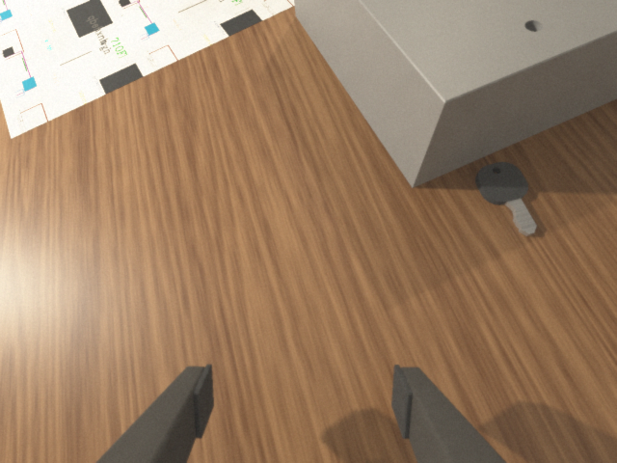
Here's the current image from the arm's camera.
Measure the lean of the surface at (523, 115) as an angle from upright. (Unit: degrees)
0
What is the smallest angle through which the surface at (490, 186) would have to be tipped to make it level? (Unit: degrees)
0
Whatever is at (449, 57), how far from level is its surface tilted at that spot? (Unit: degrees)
0
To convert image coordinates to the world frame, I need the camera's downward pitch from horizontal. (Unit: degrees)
66
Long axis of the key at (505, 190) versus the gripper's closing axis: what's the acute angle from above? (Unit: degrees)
76
